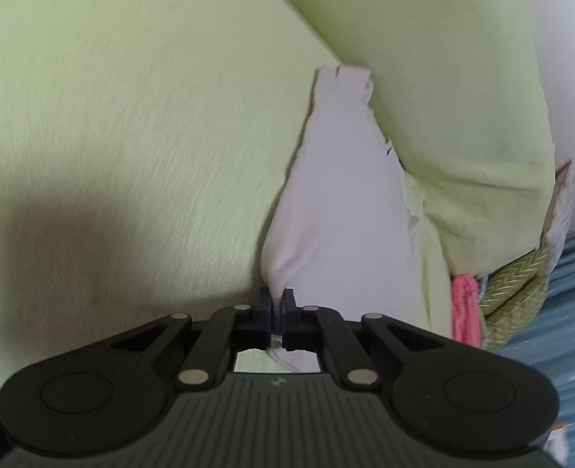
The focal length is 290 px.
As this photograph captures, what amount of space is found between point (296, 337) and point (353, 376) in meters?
0.04

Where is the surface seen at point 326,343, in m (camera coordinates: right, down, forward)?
(0.012, 0.034, 0.083)

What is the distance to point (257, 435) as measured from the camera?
0.05m

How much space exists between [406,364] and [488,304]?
1014mm

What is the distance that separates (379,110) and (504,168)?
1.174 ft

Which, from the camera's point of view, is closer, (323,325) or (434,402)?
(434,402)

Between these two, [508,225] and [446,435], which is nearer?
[446,435]

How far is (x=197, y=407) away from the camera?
0.05 metres

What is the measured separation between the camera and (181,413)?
5.1 centimetres

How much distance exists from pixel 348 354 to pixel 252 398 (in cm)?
3.1

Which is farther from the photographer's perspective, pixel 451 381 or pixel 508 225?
pixel 508 225

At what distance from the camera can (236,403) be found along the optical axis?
0.06 m

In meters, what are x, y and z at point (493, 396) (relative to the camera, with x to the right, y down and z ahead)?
(0.049, 0.039, 0.046)

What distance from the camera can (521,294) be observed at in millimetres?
740

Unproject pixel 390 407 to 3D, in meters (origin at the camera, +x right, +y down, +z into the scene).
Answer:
(0.024, 0.040, 0.054)

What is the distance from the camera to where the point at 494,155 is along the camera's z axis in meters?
0.54

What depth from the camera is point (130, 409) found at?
0.05 m

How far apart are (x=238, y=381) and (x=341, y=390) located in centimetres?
2.5

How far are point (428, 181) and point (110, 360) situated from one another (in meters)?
0.76

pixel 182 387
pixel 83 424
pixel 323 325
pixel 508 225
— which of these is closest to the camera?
pixel 83 424

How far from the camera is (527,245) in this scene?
711 millimetres

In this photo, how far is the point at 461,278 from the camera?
0.86 meters

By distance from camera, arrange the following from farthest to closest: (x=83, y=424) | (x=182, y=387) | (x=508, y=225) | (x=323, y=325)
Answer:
(x=508, y=225), (x=323, y=325), (x=182, y=387), (x=83, y=424)
